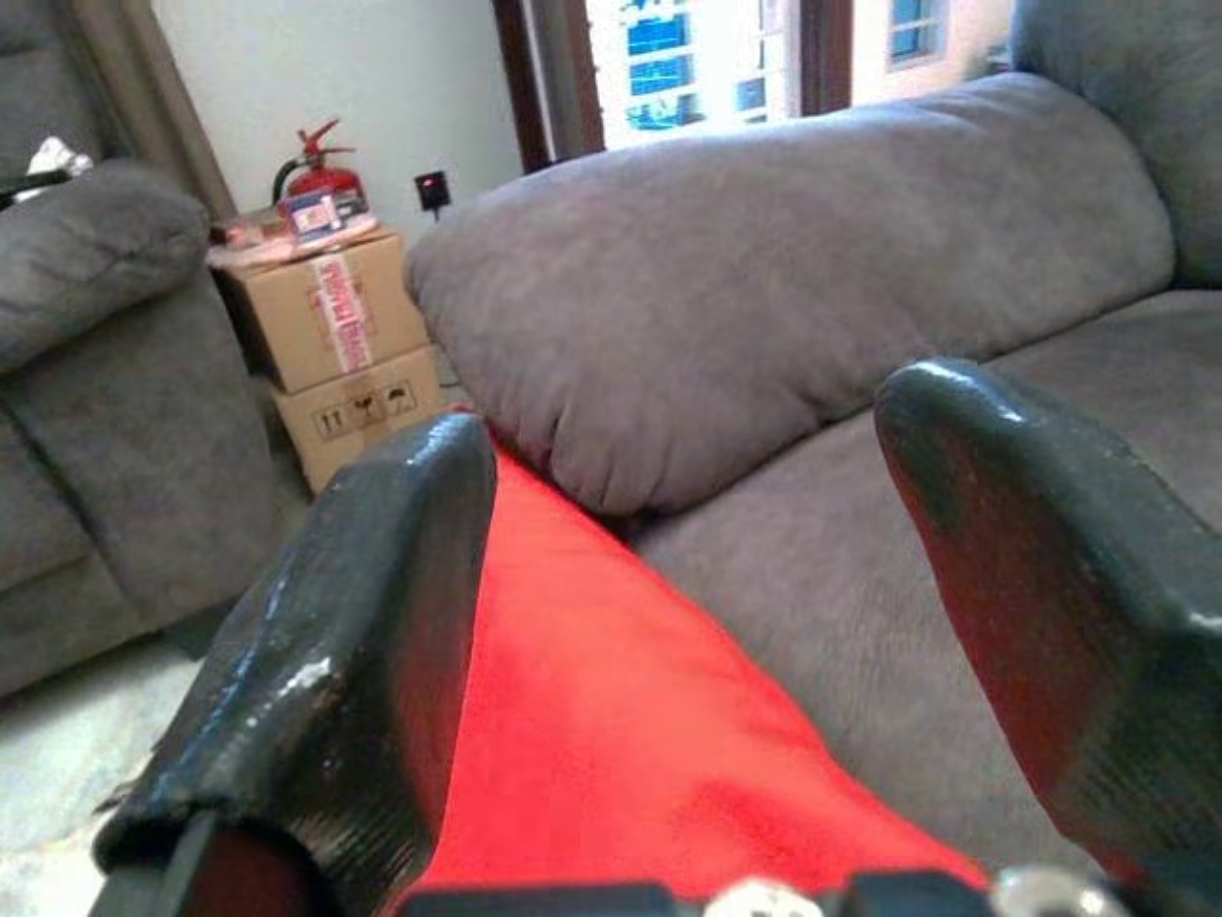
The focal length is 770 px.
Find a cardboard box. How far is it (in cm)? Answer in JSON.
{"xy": [337, 419], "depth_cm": 114.2}
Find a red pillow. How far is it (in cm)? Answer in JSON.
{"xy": [631, 749], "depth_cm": 26.3}
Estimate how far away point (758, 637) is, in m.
0.34
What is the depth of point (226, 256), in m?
1.09
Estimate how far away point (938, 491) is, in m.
0.09
